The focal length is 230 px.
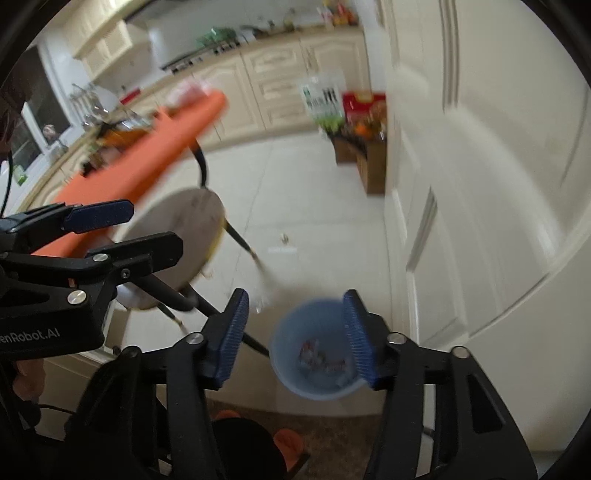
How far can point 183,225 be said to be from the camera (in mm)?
474

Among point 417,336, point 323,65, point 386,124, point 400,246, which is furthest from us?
point 323,65

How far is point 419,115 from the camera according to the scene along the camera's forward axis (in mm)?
295

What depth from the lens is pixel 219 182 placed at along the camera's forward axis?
4.454 ft

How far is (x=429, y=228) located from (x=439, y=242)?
0.049m

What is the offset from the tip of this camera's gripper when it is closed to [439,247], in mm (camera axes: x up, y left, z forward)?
(20, -220, 164)

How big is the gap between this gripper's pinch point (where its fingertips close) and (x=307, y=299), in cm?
67.3

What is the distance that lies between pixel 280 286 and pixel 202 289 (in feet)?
1.112

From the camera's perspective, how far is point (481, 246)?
0.532 ft

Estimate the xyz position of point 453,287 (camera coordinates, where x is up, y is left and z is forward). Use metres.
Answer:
(-0.065, -0.205, 0.233)

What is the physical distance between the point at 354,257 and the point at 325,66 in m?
1.177

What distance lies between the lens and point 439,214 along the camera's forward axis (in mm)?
287

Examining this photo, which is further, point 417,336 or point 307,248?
point 307,248

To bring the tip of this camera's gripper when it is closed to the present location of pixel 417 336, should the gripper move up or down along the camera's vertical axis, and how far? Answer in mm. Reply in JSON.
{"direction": "down", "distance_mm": 166}

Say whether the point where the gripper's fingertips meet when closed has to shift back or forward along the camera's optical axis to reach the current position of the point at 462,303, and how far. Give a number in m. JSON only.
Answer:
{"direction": "forward", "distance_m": 0.072}

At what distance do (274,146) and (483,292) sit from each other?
1.546 meters

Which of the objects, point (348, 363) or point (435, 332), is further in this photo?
point (348, 363)

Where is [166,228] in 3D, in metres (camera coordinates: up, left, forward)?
(0.020, 0.302, 0.484)

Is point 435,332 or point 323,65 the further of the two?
point 323,65

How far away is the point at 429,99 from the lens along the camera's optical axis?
23.4 cm

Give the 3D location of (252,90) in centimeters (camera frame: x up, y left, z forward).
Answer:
(98.9, 27.6, 129.0)

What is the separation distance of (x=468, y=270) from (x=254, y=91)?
1572mm

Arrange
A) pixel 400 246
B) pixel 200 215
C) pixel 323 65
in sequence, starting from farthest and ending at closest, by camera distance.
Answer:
pixel 323 65
pixel 400 246
pixel 200 215

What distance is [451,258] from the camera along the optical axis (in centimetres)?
24.5

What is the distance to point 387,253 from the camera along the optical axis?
0.817 meters

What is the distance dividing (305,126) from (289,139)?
152 millimetres

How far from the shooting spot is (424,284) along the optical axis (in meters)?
0.375
